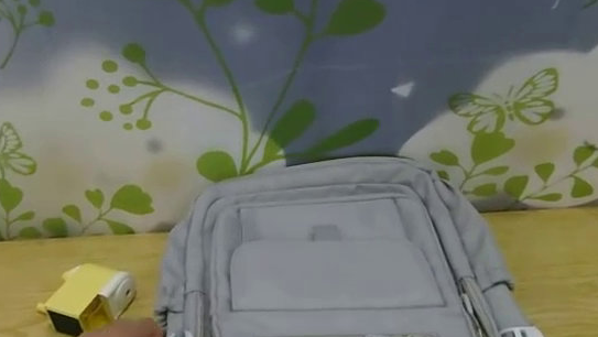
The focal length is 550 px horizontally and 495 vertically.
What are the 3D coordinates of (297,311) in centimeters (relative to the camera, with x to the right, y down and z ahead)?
(-0.3, 14.8, 53.6)

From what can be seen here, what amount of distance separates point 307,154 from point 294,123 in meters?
0.058

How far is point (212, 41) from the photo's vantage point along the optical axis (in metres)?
0.555

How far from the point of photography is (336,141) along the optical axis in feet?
2.268

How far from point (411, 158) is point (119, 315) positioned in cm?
40.1

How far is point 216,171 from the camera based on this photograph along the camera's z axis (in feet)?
2.266

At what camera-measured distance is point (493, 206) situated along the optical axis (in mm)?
759

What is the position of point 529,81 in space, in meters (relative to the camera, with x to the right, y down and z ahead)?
(0.248, -0.106, 0.618)

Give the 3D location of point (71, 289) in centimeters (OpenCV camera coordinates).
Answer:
(-25.0, 14.7, 60.1)

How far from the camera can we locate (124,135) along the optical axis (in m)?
0.629

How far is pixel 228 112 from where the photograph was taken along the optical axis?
0.628m

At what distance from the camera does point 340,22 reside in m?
0.577

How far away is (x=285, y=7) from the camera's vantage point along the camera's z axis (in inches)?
21.75

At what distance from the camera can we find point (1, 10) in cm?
52.3

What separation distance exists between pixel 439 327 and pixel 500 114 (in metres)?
0.275
